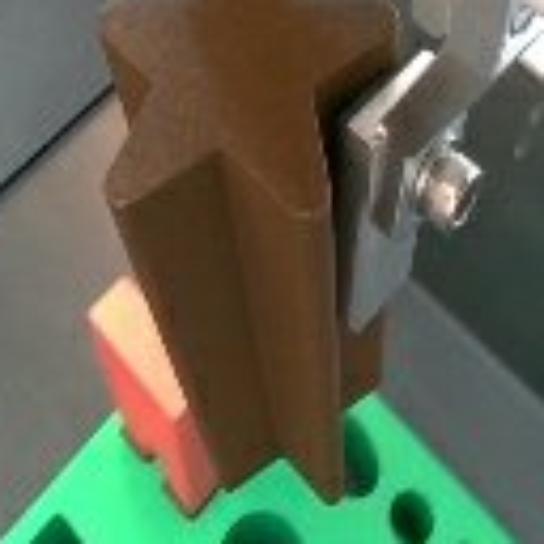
Please identify which of the point at (x=418, y=316) and the red block at pixel (x=142, y=371) is nearest the camera. -> The red block at pixel (x=142, y=371)
Please identify which of the point at (x=371, y=405) and the point at (x=452, y=388) is nearest the camera. -> The point at (x=371, y=405)
Please identify which of the point at (x=452, y=414) and the point at (x=172, y=452) is nearest the camera. -> The point at (x=172, y=452)
Please determine how far apart the point at (x=541, y=231) and the red block at pixel (x=142, y=371) are. A rough figure will do. -> 11 inches
